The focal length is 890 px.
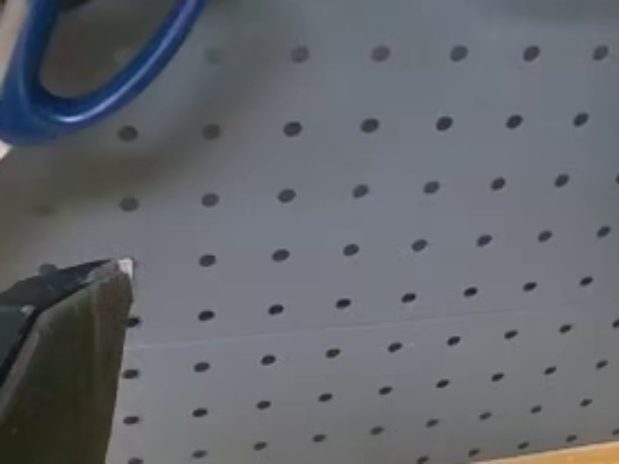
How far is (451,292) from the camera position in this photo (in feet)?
1.017

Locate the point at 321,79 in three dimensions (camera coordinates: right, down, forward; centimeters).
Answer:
(0.4, -4.3, 24.6)

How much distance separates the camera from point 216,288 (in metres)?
0.289

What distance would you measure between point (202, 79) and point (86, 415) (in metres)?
0.159

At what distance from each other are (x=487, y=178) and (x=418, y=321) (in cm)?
6.3

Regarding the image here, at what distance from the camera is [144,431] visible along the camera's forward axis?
32.7cm

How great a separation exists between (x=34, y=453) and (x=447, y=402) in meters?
0.286

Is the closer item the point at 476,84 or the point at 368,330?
the point at 476,84

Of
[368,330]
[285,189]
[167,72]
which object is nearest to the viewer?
[167,72]

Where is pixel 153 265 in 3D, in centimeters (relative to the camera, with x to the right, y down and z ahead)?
(-4.8, 1.0, 27.9)

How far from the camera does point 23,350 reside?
0.257ft

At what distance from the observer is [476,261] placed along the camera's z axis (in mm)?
303

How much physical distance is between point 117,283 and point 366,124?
162 millimetres

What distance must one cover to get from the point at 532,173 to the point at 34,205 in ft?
0.503

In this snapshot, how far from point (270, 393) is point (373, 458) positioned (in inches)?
2.51

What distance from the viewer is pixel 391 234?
0.944 feet

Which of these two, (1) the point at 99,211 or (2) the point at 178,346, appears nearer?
(1) the point at 99,211

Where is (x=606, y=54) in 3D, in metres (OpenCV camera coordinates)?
(0.089, -0.053, 0.258)

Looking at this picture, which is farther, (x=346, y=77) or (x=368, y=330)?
(x=368, y=330)

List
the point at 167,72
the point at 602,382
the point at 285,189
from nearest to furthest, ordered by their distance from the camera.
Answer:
the point at 167,72
the point at 285,189
the point at 602,382

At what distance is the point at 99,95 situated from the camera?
0.660 ft

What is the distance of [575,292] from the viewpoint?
32.4cm

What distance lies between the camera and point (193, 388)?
317 mm
